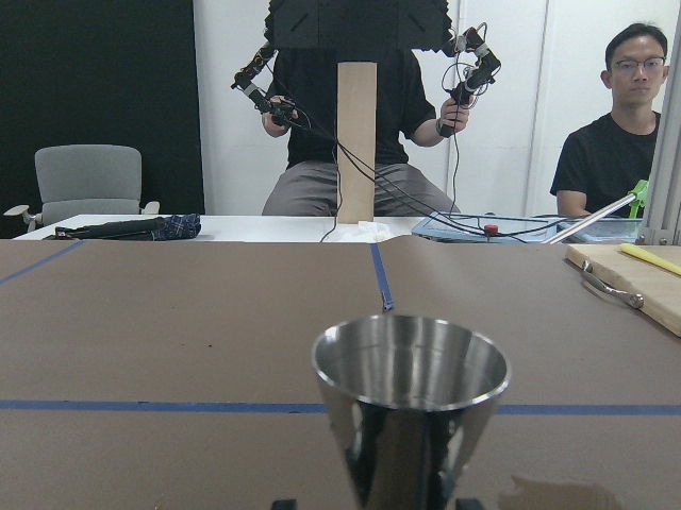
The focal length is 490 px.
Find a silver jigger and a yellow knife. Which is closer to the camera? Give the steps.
Silver jigger: pixel (412, 385), depth ≈ 15.3 cm
Yellow knife: pixel (630, 249), depth ≈ 57.1 cm
Compare the depths: 15.3 < 57.1
Closer: silver jigger
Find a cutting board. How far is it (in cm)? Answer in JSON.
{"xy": [620, 270], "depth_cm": 51.4}
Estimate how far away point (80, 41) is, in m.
2.177
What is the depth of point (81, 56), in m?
2.191
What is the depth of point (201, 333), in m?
0.408
